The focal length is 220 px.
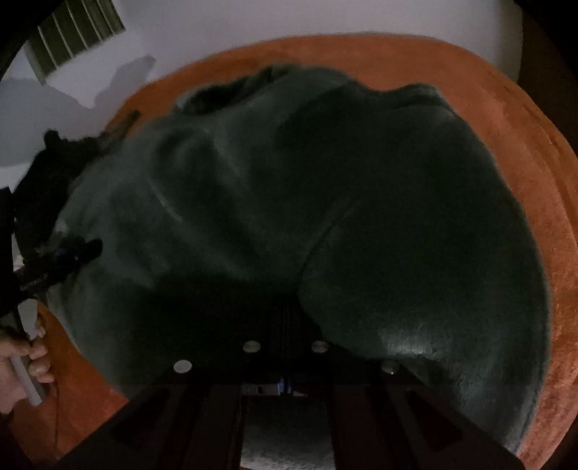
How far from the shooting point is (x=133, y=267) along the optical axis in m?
0.139

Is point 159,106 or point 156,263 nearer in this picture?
point 156,263

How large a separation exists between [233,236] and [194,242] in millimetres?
28

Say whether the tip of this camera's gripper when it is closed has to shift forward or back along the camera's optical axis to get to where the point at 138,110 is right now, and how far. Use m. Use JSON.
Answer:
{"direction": "forward", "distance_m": 0.362}

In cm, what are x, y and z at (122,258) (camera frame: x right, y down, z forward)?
(-13.1, 1.1, 14.1)

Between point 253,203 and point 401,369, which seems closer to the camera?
point 401,369

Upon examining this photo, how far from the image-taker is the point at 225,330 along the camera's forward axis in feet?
0.389

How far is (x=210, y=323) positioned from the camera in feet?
0.397

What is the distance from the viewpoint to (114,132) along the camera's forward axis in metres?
0.442

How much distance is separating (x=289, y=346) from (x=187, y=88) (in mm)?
664

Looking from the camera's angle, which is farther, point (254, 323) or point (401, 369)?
point (254, 323)

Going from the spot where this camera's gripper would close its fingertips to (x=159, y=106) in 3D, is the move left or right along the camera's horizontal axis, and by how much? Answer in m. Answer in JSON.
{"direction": "left", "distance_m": 0.343}

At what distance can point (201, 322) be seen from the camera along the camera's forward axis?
0.400 feet

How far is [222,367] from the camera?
0.239ft

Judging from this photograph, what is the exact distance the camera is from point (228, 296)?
12.7cm

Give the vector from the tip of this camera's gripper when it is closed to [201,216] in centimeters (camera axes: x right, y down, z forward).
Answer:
(-5.8, -5.5, 1.0)

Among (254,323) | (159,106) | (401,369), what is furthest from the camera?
(159,106)

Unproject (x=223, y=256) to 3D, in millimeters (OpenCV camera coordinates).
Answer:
(-39, 7, 133)

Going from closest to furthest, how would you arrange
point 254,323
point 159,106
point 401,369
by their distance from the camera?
1. point 401,369
2. point 254,323
3. point 159,106

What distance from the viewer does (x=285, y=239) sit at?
5.07 inches

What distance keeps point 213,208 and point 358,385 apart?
5.04 inches

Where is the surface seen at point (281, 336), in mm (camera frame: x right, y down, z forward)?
(-3, 42, 95)

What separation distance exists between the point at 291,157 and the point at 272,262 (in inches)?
2.75

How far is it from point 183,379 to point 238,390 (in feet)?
0.069

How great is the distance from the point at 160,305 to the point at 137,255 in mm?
44

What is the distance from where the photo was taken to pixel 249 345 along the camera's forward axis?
0.286 ft

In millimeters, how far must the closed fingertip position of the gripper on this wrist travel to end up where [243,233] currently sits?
51
